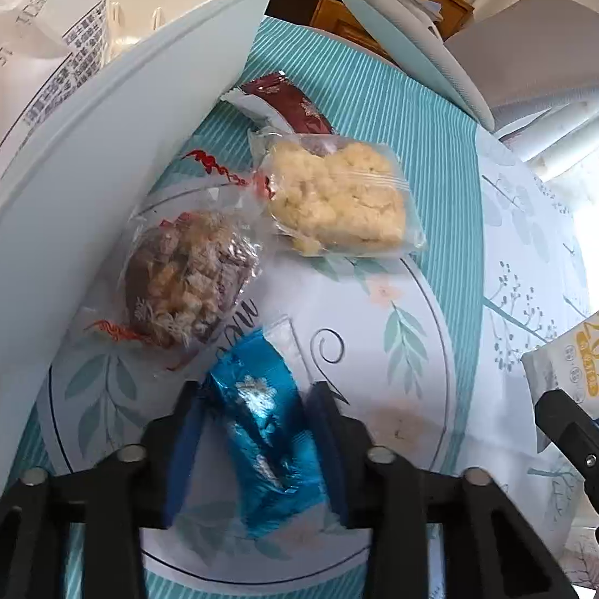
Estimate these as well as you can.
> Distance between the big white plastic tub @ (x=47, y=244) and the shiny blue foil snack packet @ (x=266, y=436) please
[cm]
9.0 centimeters
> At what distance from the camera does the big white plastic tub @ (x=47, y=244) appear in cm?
7.7 centimeters
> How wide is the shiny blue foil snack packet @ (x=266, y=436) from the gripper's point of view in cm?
2.8 centimeters
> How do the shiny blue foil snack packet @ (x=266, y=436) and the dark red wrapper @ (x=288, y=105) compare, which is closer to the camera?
the shiny blue foil snack packet
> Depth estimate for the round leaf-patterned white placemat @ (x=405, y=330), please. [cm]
15.6 centimeters
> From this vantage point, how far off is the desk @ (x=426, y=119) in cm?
22.3 centimeters
